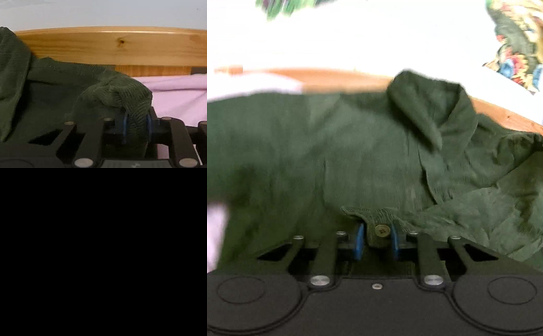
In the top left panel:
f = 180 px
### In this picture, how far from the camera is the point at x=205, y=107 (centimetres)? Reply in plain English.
In this image, the depth of the point at x=205, y=107 is roughly 19.5 centimetres.

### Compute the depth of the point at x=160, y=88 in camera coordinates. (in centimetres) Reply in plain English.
In this image, the depth of the point at x=160, y=88 is roughly 23.9 centimetres.

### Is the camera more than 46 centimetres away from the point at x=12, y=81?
No.

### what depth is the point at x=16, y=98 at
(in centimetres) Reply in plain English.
Measured from the camera, the point at x=16, y=98 is 23.9 centimetres away.

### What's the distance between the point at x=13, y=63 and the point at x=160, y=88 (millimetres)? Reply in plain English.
A string stretched from the point at x=13, y=63 to the point at x=160, y=88 would measure 218 millimetres.

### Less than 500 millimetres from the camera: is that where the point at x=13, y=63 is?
Yes.

